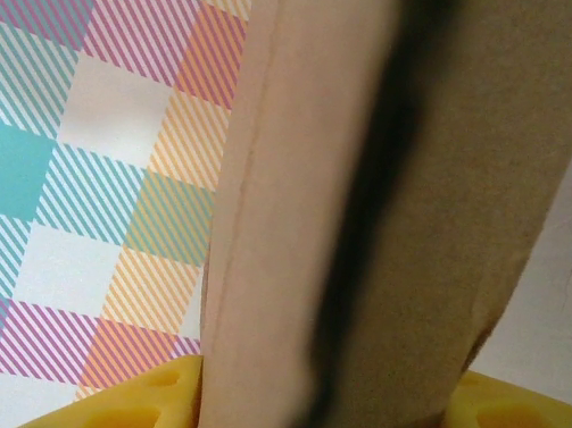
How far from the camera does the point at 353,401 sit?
63mm

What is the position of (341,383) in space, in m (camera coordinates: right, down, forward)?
(0.008, 0.024, 0.062)

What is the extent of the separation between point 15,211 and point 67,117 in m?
0.109

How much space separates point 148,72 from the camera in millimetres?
442

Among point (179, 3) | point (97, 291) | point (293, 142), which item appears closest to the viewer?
point (293, 142)

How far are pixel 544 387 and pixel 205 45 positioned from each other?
1.334 ft

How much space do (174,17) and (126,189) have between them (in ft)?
0.579

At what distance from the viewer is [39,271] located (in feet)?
1.552

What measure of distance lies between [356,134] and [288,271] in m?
0.020

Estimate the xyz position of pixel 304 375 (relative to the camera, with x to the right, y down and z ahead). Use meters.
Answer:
(0.003, 0.022, 0.061)

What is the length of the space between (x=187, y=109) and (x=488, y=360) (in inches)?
14.53

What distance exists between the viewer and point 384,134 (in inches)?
2.11

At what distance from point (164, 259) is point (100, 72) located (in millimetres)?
201

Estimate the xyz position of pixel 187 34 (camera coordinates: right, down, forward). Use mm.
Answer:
(-96, -175, 439)

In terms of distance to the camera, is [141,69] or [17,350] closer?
[141,69]

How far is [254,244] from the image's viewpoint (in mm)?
64

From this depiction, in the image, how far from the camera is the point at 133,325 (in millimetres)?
509

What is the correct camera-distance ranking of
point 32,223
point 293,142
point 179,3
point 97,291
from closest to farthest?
1. point 293,142
2. point 179,3
3. point 32,223
4. point 97,291

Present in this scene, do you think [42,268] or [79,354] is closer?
[42,268]

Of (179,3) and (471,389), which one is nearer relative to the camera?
(471,389)

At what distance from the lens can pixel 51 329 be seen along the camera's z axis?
1.615 feet

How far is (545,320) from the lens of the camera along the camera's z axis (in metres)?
0.170

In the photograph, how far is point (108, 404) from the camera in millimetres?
72
